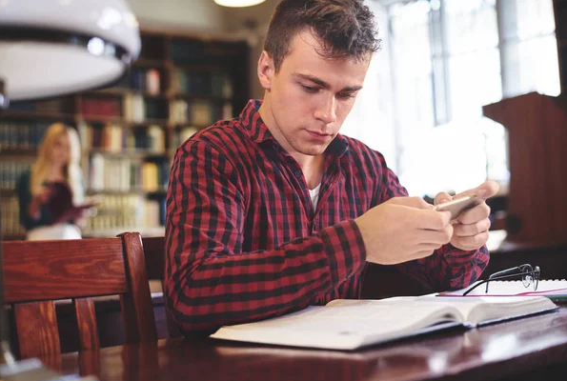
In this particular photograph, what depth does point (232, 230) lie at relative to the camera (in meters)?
1.08

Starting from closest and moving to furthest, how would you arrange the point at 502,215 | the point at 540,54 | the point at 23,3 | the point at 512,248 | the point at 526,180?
the point at 23,3 → the point at 512,248 → the point at 526,180 → the point at 502,215 → the point at 540,54

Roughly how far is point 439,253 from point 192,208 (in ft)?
1.79

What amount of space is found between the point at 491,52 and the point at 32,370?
16.2ft

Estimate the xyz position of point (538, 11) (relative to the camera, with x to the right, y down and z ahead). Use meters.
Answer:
(1.84, -1.29, 4.68)

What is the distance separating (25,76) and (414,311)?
1796 mm

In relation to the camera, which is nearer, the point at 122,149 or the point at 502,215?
the point at 502,215

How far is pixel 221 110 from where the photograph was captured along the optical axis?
260 inches

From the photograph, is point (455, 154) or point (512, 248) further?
point (455, 154)

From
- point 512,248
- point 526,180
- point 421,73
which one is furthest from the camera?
point 421,73

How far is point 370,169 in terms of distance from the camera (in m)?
1.52

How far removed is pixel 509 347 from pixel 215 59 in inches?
242

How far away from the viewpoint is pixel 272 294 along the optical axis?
3.08 feet

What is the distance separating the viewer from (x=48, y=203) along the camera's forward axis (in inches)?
148

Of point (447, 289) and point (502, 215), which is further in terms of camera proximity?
point (502, 215)

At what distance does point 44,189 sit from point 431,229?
3629mm

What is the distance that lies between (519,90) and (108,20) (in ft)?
12.8

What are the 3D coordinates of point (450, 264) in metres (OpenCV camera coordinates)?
(0.34, 0.15, 1.31)

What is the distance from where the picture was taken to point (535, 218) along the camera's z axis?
255 cm

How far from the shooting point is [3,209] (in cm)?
547

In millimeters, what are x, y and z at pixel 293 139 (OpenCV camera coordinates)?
(19, -101, 1290)

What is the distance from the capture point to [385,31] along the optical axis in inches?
227

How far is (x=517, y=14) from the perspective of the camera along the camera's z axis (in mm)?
4777
